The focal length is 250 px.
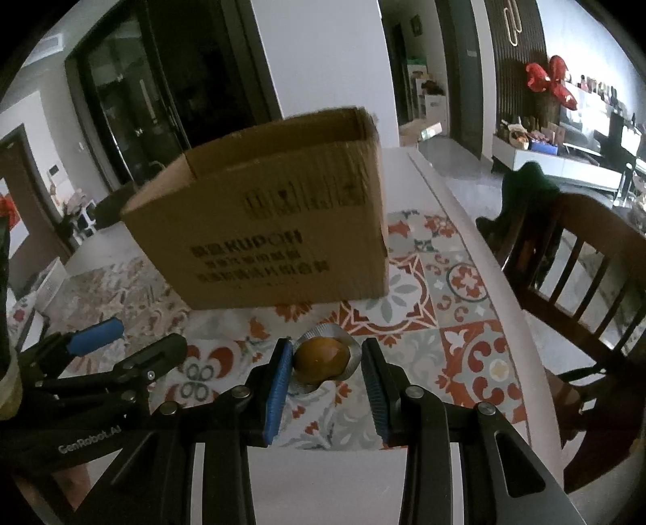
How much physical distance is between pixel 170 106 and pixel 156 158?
0.43 m

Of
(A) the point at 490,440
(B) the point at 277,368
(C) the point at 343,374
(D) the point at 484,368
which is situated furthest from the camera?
(D) the point at 484,368

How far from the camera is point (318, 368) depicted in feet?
0.37

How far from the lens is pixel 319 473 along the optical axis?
0.450 feet

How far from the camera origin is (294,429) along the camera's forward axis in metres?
0.17

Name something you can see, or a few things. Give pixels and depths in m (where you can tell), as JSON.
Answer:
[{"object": "open cardboard box", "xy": [274, 225], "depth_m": 0.174}, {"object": "wooden chair", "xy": [609, 227]}, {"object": "dark garment", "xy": [525, 186], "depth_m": 0.244}, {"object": "patterned tablecloth", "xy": [472, 351], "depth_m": 0.177}, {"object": "small snack", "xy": [320, 359], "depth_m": 0.115}]

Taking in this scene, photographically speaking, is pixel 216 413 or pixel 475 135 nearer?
pixel 216 413

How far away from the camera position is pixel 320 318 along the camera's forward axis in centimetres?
23.4

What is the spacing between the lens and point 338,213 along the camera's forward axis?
163 millimetres

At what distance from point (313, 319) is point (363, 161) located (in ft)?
0.49

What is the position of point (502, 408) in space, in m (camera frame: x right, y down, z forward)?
(0.135, 0.100, 0.137)

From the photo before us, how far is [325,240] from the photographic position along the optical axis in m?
0.18

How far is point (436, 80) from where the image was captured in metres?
2.39

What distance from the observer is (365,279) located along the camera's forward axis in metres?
0.21

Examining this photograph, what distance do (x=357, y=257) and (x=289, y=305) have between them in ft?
0.32

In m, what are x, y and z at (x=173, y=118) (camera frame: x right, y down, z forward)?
(-0.980, -1.020, 1.126)

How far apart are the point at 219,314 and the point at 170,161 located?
5.634 feet

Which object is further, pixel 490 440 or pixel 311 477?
pixel 311 477
